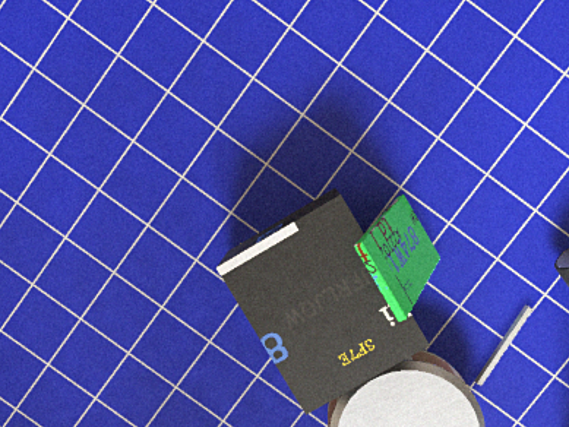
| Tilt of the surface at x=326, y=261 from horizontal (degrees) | 0 degrees |
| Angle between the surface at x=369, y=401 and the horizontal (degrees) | 0 degrees |
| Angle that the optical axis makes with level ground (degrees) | 84 degrees |
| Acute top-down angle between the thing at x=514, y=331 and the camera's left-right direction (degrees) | 59 degrees |
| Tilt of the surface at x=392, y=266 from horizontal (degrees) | 64 degrees |
